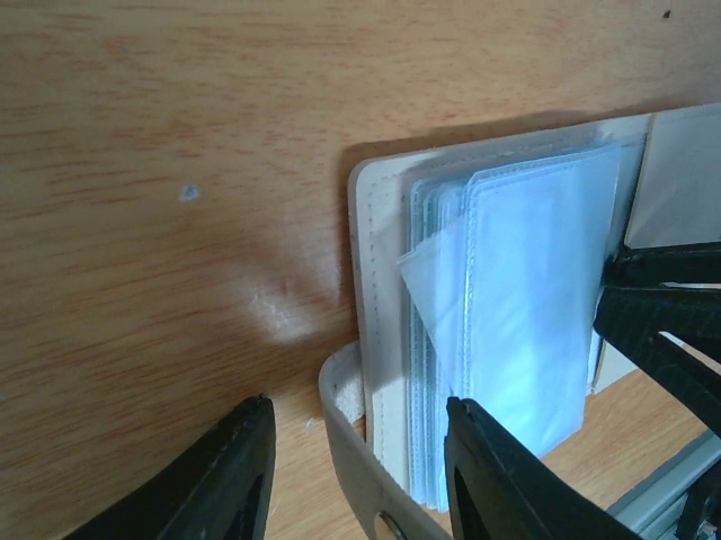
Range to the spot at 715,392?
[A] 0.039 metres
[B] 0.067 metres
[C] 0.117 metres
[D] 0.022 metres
C
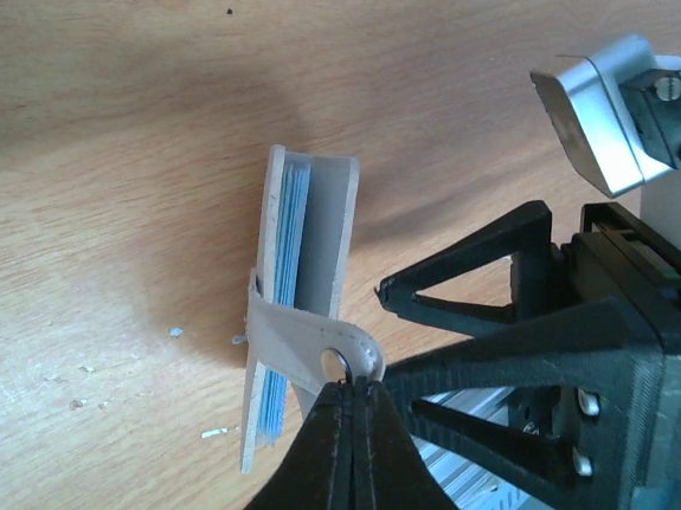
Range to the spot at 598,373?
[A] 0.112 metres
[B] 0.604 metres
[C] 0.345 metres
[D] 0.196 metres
A
